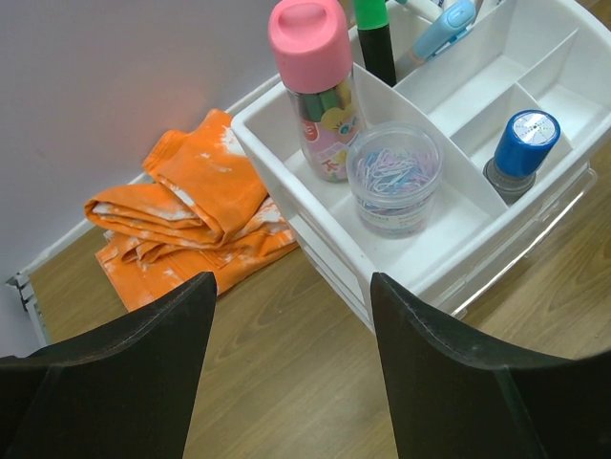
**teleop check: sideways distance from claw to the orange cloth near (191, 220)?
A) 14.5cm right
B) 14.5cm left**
B)

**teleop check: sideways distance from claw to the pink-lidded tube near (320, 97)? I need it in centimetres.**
1.4cm right

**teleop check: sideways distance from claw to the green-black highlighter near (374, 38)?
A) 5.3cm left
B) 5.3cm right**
B)

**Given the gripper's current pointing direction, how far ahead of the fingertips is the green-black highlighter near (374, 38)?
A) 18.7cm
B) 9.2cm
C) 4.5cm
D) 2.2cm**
A)

